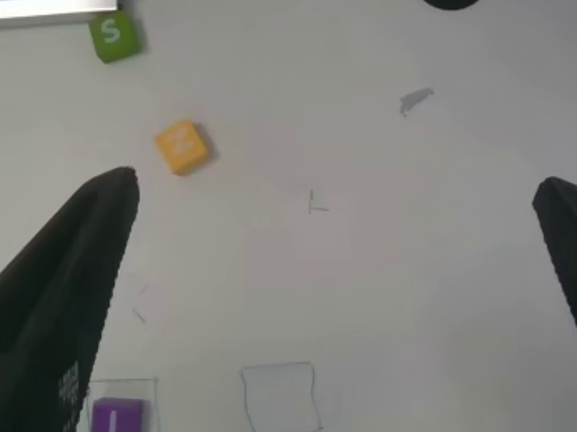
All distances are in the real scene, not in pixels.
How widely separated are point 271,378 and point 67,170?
0.694 ft

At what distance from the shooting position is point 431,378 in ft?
1.203

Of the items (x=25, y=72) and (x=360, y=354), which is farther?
(x=25, y=72)

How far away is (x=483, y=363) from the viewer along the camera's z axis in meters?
0.366

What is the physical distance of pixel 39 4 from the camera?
0.400 meters

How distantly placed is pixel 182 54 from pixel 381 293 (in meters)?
0.230

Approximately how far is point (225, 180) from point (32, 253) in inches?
11.88

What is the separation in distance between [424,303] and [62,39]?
334mm

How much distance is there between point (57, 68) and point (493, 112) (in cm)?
32.7

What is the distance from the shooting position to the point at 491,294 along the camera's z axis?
14.65 inches

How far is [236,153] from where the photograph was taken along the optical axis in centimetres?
39.4

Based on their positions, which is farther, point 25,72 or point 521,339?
point 25,72

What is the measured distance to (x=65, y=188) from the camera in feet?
1.302

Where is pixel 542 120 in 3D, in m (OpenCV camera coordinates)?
(0.184, -0.069, 0.387)

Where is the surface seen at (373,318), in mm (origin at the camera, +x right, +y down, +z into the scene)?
(59, 71, 374)

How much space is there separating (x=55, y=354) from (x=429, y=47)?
37.4 cm

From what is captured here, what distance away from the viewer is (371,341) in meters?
0.372

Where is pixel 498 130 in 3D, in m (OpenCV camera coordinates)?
(0.152, -0.062, 0.388)

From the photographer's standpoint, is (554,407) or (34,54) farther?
(34,54)

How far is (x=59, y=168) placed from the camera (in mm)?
399

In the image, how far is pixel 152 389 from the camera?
1.230ft
